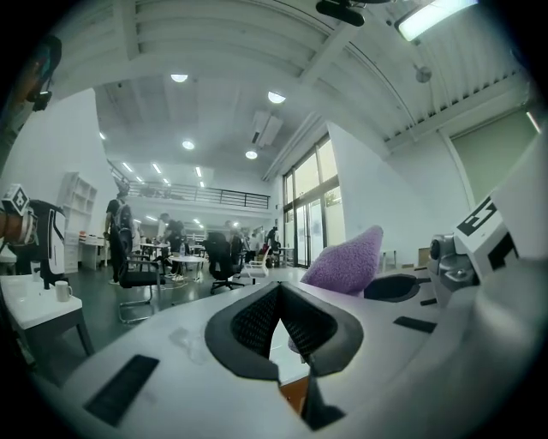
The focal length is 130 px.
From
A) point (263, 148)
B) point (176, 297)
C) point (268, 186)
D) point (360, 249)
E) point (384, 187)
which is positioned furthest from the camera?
point (268, 186)

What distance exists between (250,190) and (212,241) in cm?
476.3

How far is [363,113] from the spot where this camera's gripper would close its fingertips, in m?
2.335

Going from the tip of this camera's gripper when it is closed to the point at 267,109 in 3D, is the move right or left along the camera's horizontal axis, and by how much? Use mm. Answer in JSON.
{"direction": "left", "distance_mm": 308}

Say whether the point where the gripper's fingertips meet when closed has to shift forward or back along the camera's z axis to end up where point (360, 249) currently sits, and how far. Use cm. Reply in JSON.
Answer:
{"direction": "back", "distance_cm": 2.0}

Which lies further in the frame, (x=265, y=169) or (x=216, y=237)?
(x=265, y=169)

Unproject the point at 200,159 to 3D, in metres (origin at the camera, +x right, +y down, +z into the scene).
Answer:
(-3.509, -2.777, 5.167)

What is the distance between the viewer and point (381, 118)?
1346 millimetres

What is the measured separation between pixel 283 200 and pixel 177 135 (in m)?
5.370

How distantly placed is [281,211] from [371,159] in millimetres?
4234

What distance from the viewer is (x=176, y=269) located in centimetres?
250.7

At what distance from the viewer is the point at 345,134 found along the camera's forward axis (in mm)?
2687

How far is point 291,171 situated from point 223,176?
10.763ft

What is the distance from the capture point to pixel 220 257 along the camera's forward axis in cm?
190.9

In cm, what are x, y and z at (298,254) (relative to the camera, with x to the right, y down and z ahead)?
(80.5, 131.2, 470.0)

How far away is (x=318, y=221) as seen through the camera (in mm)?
3994

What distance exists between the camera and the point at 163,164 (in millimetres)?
4513

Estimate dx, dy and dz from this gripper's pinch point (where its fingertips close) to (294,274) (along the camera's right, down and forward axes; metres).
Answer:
(0.505, 1.523, 3.363)

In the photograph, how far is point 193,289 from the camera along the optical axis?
6.373ft

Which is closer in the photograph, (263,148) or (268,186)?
(263,148)

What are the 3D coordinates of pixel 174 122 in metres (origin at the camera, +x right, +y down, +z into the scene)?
(-3.686, -3.489, 3.260)

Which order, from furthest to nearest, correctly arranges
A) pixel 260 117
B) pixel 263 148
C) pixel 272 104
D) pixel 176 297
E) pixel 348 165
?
1. pixel 263 148
2. pixel 260 117
3. pixel 272 104
4. pixel 348 165
5. pixel 176 297

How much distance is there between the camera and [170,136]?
377.3 centimetres

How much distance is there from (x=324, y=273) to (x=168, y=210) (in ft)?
20.850

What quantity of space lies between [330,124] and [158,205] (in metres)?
6.954

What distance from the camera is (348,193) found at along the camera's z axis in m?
2.662

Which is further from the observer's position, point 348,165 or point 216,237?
point 348,165
